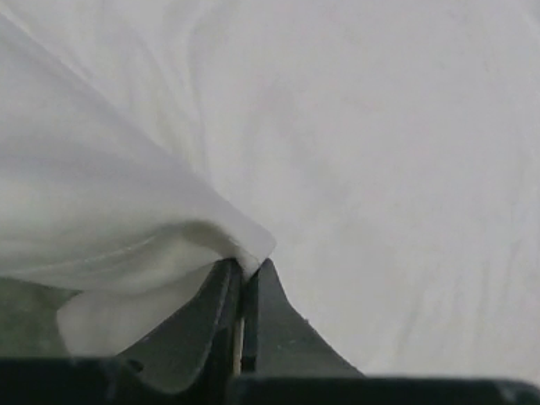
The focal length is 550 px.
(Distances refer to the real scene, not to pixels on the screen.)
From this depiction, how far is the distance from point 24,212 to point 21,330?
0.115 metres

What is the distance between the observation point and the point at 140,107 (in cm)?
30.5

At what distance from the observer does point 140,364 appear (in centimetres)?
7.6

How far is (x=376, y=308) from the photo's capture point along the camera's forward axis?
0.409 meters

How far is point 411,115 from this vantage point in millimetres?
413

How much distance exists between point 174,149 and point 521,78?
1.088 feet

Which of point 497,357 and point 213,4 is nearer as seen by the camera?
point 213,4

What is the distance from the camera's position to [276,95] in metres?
0.350

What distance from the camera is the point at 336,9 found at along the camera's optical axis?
369 millimetres

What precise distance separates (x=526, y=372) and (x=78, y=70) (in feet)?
1.578

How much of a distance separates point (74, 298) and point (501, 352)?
0.390m

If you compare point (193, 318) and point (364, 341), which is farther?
point (364, 341)

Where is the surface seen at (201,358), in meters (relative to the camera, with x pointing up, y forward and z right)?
(-0.023, 0.080, -0.010)

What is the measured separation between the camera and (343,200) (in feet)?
1.260

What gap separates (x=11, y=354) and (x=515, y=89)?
43.9 centimetres

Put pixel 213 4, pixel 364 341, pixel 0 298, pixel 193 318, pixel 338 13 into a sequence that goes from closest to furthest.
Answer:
pixel 193 318 → pixel 0 298 → pixel 213 4 → pixel 338 13 → pixel 364 341

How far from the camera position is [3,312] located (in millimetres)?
277

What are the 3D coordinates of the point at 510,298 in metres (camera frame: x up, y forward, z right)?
(-0.089, 0.495, 0.220)

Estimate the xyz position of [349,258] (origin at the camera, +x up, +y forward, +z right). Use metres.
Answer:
(-0.040, 0.391, 0.057)

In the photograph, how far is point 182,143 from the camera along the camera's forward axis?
319 mm

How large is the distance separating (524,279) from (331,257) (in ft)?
0.762

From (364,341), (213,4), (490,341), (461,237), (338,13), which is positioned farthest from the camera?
(490,341)

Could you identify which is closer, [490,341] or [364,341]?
[364,341]
